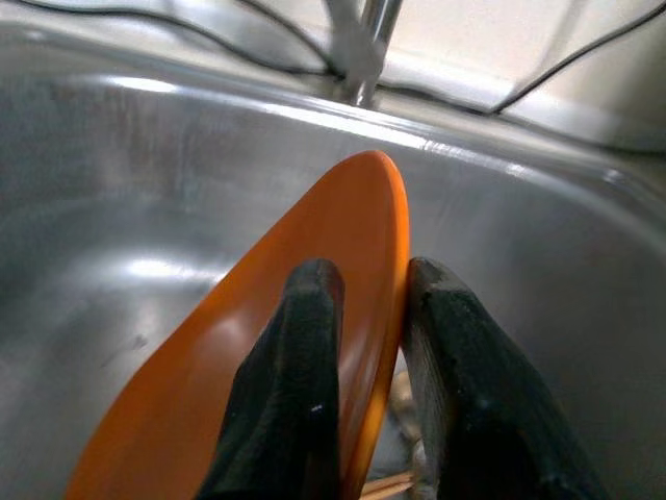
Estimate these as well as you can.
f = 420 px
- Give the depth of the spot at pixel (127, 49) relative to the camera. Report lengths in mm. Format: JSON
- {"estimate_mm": 313}
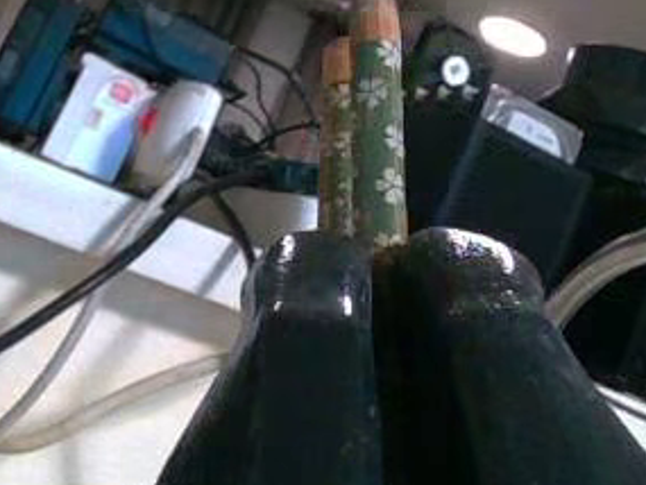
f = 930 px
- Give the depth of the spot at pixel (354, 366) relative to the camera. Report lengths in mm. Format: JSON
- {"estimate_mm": 72}
